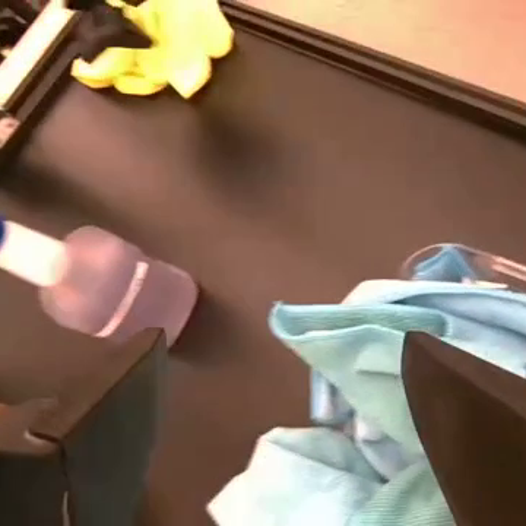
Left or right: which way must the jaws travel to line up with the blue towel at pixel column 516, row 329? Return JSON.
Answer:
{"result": "right"}
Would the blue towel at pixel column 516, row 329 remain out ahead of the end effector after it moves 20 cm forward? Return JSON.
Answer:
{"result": false}
